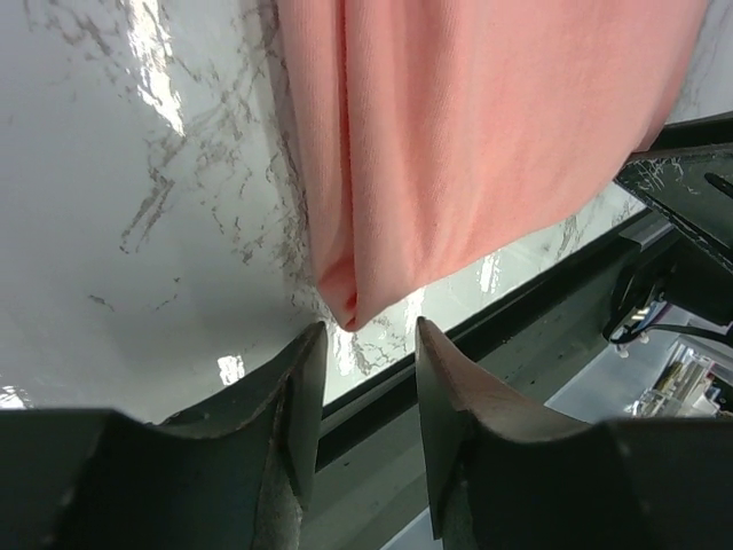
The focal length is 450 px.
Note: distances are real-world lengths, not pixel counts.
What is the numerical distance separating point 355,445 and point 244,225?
5.01 inches

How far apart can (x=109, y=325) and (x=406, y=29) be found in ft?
0.32

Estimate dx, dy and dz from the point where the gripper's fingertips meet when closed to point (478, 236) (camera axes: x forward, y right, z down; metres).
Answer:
(0.010, 0.039, -0.033)

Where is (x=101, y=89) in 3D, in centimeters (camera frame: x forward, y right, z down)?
(8.1, -5.0, -3.4)

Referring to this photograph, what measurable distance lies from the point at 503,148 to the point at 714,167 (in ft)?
0.35

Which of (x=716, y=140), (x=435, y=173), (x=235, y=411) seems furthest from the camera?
(x=716, y=140)

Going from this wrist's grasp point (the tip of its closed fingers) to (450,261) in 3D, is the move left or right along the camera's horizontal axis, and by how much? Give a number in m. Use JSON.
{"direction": "right", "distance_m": 0.028}

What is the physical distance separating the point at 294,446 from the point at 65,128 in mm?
72

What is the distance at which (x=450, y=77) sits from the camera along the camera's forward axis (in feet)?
0.36

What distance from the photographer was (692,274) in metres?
0.37

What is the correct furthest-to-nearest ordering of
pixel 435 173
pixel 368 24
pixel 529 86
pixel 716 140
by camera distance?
pixel 716 140 → pixel 529 86 → pixel 435 173 → pixel 368 24

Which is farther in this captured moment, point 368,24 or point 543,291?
point 543,291

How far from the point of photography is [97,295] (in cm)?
9.8

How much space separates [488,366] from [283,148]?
191 millimetres

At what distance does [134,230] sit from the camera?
0.10 metres

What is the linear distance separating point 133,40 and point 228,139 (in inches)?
1.02

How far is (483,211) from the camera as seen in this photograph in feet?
0.51

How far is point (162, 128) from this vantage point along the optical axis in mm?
91

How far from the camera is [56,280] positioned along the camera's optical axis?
9.1 centimetres

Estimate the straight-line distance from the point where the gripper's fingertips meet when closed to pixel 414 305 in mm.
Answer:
38

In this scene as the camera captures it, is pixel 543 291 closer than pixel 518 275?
No

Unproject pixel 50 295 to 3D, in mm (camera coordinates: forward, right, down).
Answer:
(92, -67, 4)

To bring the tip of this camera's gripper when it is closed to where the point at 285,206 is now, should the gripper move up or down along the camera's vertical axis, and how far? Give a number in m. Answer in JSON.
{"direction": "up", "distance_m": 0.037}

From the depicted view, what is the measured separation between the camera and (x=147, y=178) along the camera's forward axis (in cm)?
9.4

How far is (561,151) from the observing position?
6.77 inches

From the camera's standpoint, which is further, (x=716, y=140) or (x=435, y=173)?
(x=716, y=140)

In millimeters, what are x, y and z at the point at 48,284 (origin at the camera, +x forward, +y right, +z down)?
(91, -66, 2)
